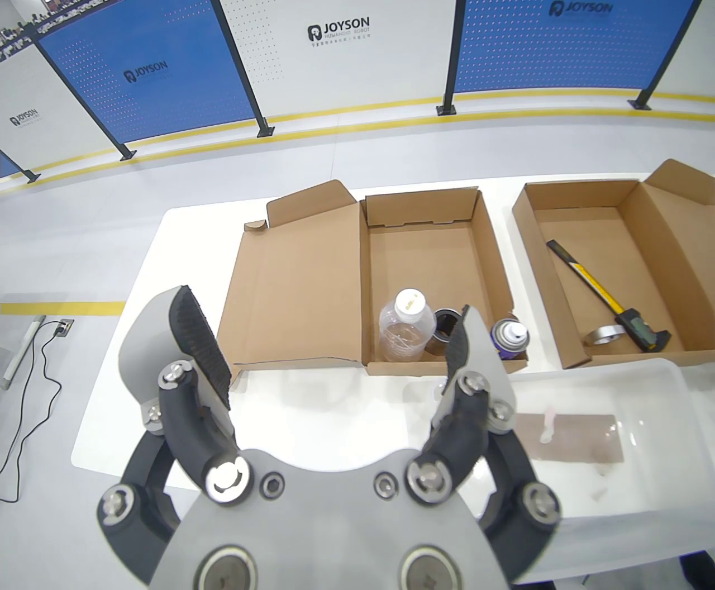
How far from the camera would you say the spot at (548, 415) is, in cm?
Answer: Its depth is about 35.7 cm.
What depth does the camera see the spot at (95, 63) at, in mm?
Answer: I'd say 1794 mm.
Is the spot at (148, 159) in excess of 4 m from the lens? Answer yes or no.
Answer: no
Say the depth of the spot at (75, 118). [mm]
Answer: About 2172 mm from the camera.
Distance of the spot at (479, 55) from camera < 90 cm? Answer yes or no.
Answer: no
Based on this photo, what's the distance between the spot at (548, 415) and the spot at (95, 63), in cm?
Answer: I'd say 322.9 cm.
